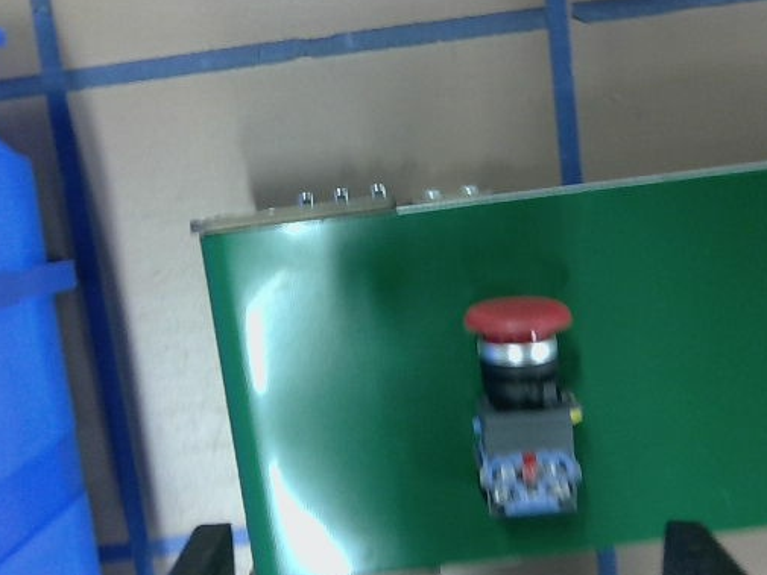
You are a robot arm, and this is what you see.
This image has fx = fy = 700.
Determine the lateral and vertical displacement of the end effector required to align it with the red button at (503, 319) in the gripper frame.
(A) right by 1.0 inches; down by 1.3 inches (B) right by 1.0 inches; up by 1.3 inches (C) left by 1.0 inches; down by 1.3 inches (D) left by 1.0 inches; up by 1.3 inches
(B)
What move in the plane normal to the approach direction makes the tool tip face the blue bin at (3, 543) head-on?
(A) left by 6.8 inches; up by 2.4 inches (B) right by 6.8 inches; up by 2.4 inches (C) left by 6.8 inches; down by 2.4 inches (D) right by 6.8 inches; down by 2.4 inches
(C)
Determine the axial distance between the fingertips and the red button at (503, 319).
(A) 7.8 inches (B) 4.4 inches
(B)
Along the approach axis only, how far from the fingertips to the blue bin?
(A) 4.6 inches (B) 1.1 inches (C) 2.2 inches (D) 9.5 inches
(A)
